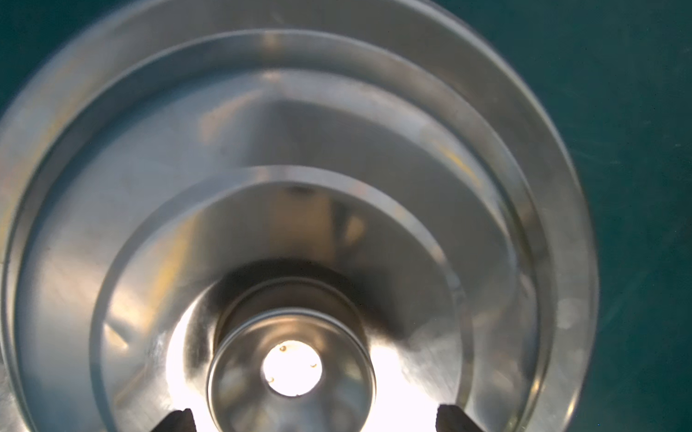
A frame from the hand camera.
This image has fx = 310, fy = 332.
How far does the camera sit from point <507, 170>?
126 millimeters from the camera.

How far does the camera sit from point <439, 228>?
122 millimeters from the camera.

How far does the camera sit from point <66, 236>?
105 millimeters from the camera.

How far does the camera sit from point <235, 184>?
109 millimeters from the camera.

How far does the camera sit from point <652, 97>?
132 millimeters from the camera.

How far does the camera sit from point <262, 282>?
114 millimeters from the camera.

